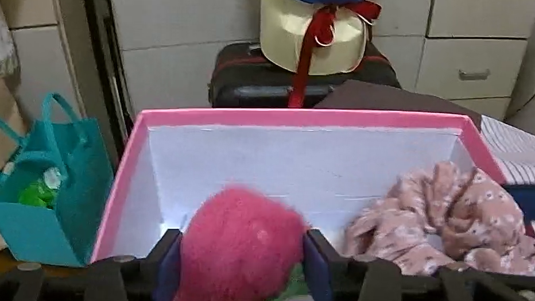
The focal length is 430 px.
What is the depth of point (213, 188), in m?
0.283
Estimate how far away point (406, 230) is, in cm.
18.3
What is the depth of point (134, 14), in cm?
84.9
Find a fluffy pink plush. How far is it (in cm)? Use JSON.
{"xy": [241, 242], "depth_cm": 12.9}
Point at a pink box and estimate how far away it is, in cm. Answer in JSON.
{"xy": [328, 164], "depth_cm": 26.6}
